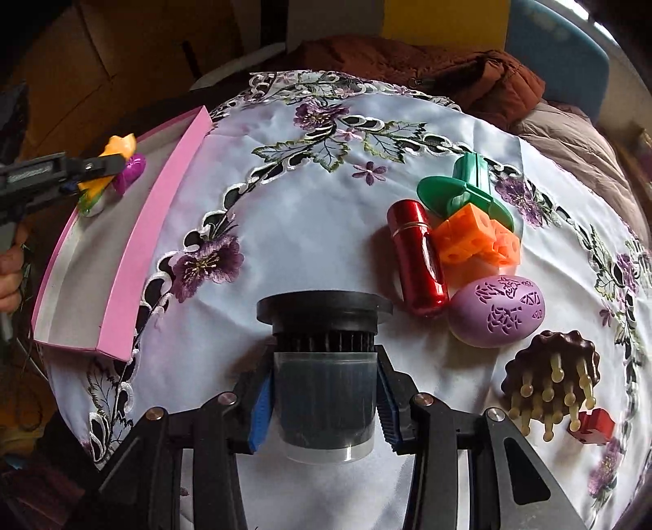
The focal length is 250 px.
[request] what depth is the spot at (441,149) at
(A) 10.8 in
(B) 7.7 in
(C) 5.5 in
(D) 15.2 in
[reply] (B)
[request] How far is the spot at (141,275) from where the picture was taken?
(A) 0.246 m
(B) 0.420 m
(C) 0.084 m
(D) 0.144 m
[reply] (D)
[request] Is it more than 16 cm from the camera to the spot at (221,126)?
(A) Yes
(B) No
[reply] (A)
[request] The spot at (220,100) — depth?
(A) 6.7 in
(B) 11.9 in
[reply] (B)
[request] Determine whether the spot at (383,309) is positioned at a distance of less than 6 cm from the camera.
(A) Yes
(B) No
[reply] (B)
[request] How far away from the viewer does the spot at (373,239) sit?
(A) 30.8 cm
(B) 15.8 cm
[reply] (B)
